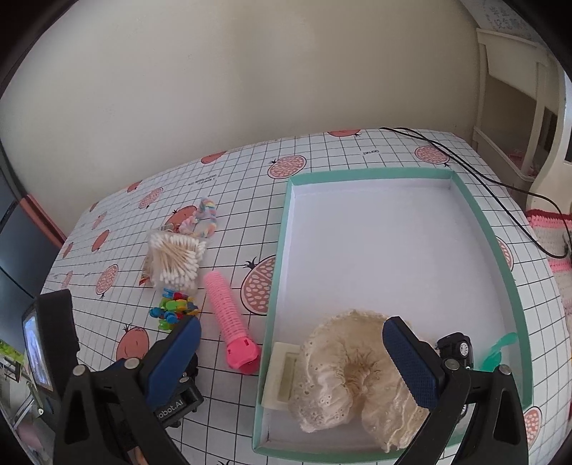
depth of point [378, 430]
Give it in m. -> 0.089 m
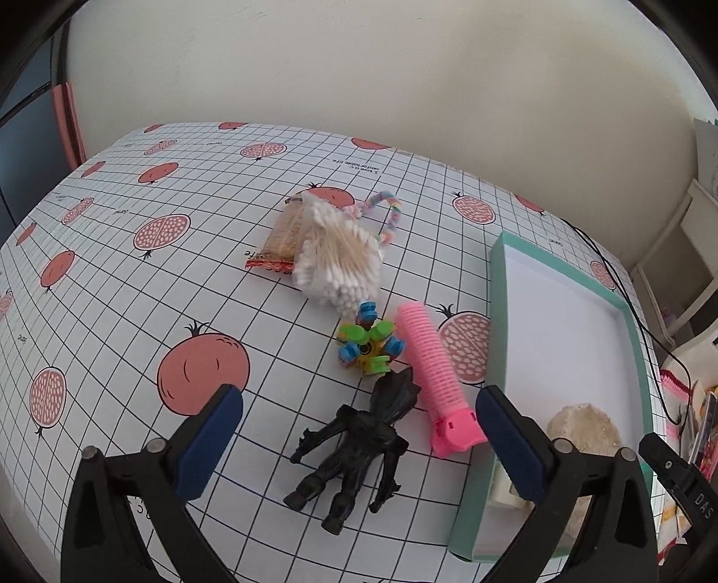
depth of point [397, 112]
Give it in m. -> 0.410 m
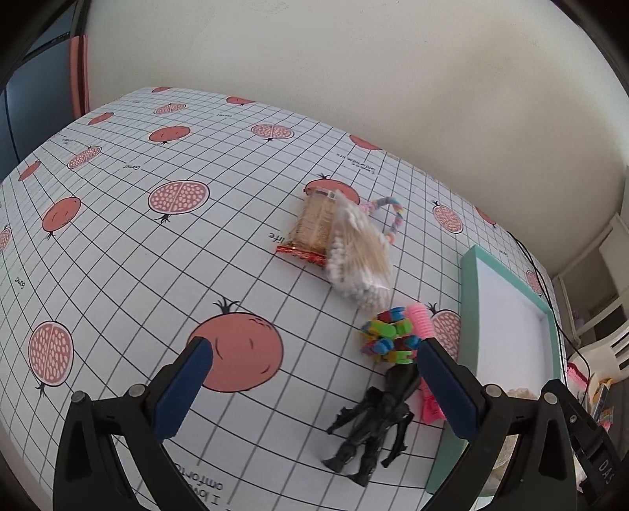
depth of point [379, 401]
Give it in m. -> 0.142 m
